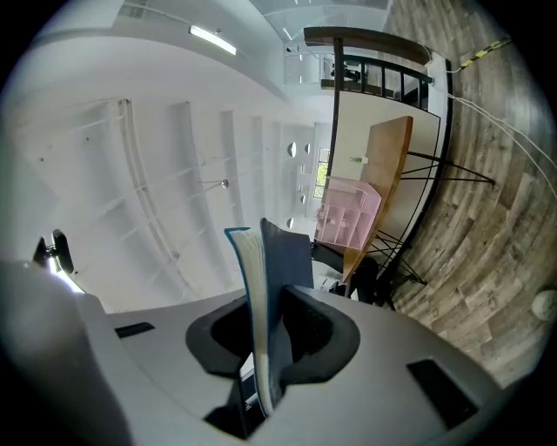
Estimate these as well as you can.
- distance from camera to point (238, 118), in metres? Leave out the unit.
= 3.094
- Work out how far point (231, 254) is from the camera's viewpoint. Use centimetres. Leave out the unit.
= 427.4
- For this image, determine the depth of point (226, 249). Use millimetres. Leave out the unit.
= 3984
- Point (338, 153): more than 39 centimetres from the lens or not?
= yep
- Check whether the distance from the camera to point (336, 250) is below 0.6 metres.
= nope
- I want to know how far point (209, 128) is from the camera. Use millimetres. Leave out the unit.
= 2417
